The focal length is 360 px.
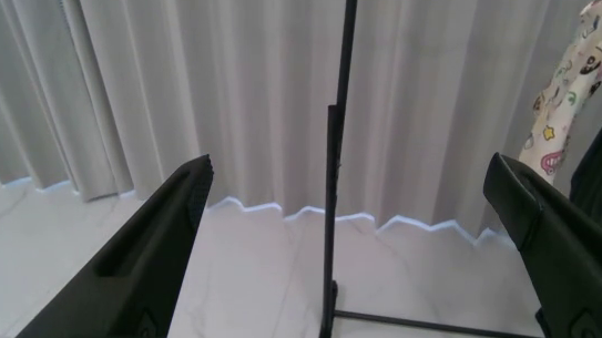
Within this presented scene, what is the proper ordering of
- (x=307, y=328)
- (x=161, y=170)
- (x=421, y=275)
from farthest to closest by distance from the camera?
1. (x=161, y=170)
2. (x=421, y=275)
3. (x=307, y=328)

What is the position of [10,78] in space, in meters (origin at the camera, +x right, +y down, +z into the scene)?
(-1.217, -0.382, 1.569)

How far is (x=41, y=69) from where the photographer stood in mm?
1470

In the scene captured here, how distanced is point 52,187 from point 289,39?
136.1 cm

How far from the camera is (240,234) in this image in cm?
150.2

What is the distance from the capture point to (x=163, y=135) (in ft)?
5.105

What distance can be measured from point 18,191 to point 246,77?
1.271 meters

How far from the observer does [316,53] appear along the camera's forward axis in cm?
134.8

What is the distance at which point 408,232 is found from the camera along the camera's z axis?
1523 mm

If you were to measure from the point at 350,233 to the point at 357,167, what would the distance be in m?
0.280

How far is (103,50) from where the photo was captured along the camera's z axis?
141.1 cm

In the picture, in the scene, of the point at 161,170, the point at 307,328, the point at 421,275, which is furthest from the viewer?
the point at 161,170

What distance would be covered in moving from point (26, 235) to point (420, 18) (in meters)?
1.740

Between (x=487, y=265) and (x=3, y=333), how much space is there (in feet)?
5.375

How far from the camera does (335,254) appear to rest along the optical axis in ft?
4.606

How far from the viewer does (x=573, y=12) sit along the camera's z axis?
3.616ft

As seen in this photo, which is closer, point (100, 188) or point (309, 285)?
point (309, 285)

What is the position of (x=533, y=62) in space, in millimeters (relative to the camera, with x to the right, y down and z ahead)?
(807, -369, 1199)

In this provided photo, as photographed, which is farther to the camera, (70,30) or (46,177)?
(46,177)

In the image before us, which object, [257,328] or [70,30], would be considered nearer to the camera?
[257,328]

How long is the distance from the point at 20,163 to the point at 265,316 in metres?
1.479

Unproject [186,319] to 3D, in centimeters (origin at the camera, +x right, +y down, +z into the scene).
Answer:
(-36.2, 48.2, 115.2)

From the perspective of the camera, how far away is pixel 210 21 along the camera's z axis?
1341 mm
